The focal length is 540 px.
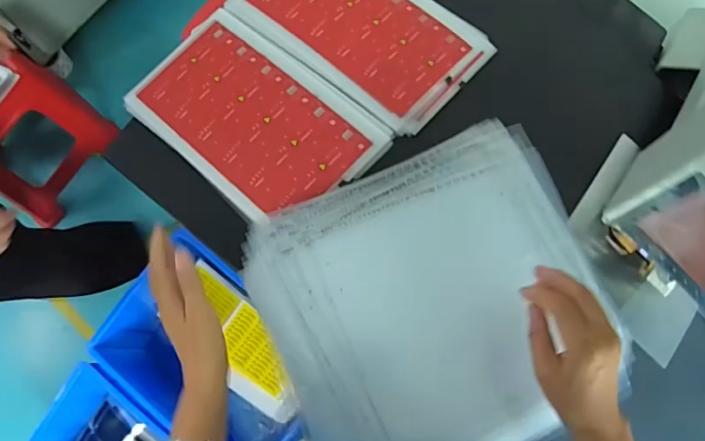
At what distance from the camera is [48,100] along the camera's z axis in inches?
43.87

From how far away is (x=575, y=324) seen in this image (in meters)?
0.405

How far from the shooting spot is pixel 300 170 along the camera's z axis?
2.022ft

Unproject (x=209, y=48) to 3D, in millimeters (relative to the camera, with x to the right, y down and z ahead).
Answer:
(-183, -228, 658)

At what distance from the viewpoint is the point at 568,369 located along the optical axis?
15.50 inches

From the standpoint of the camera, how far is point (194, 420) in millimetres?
445

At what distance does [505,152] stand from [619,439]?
1.030 ft

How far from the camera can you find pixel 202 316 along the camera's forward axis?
467 mm

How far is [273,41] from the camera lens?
0.652m

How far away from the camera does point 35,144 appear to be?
1.529 m

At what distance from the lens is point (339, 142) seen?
62.6 centimetres

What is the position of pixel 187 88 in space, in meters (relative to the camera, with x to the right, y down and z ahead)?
(-0.206, -0.171, 0.645)

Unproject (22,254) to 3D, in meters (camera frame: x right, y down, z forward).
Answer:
(-0.688, 0.054, 0.967)
